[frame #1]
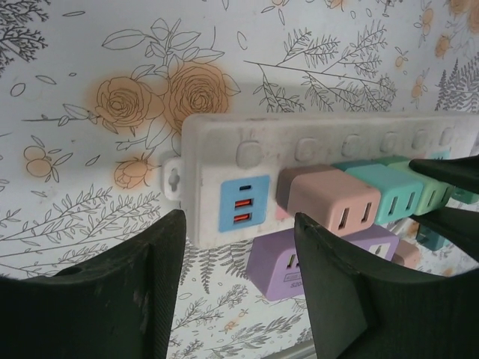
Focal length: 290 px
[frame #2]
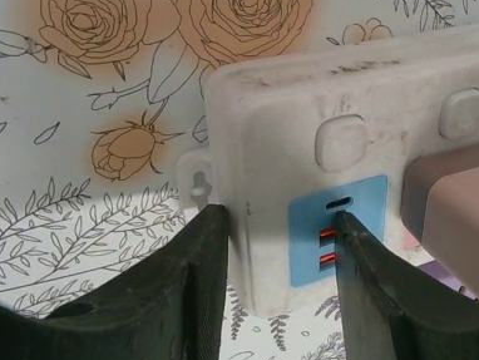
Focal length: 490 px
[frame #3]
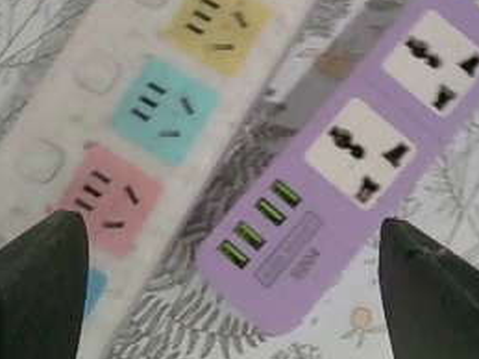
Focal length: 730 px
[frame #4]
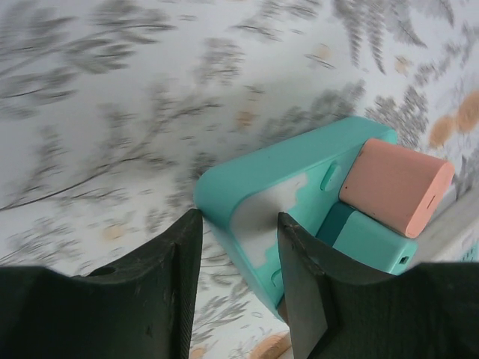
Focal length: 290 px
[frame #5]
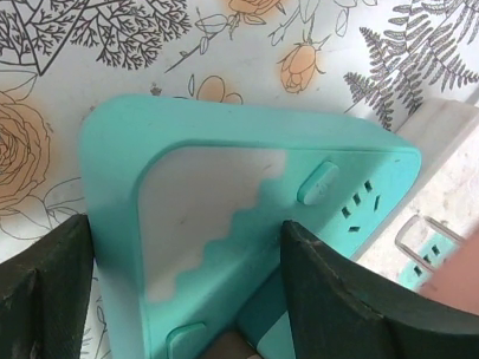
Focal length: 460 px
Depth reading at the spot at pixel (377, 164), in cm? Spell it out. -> Seventeen centimetres.
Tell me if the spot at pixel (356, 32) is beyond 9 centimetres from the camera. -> Yes.
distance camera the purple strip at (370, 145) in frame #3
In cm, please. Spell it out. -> Twenty-nine centimetres.
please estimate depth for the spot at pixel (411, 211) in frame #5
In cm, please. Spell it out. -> Twenty centimetres.
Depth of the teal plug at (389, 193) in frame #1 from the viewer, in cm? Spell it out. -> Seventeen centimetres.
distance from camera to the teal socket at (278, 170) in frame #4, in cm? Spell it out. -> Fourteen centimetres.
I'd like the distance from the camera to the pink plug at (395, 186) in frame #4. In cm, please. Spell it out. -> Fifteen centimetres.
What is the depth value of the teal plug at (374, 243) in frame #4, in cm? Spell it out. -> Fifteen centimetres.
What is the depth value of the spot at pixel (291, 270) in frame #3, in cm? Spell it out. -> Twenty-eight centimetres.
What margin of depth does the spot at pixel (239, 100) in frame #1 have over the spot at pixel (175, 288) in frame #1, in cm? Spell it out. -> Six centimetres.
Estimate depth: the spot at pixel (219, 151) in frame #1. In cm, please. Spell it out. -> Sixteen centimetres.
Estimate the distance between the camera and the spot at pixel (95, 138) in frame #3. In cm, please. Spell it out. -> Twenty-nine centimetres.
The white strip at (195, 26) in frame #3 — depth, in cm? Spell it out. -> Twenty-nine centimetres.
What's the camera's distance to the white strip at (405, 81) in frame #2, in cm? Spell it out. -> Thirteen centimetres.
